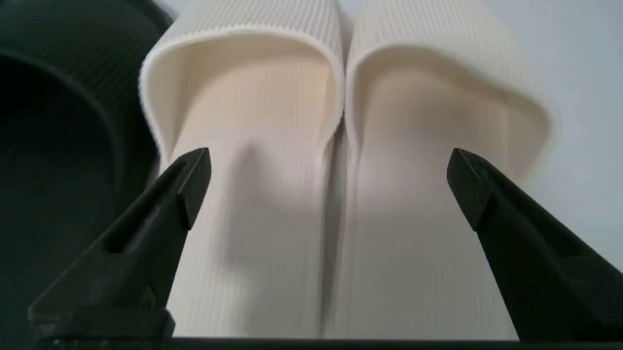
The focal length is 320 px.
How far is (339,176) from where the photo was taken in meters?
0.200

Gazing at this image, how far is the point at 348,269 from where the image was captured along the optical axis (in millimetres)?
180

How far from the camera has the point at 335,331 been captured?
0.556 ft

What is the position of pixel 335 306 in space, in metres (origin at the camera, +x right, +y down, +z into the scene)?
(0.014, 0.072, 0.175)

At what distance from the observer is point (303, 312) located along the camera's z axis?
0.556 feet

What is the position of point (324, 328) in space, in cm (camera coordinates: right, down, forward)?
(0.8, 8.3, 17.2)

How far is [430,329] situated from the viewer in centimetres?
15.8

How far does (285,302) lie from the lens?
0.559 feet

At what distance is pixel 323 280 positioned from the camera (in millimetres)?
181

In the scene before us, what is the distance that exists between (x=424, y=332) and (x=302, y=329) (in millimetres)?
62

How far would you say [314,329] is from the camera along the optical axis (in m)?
0.167

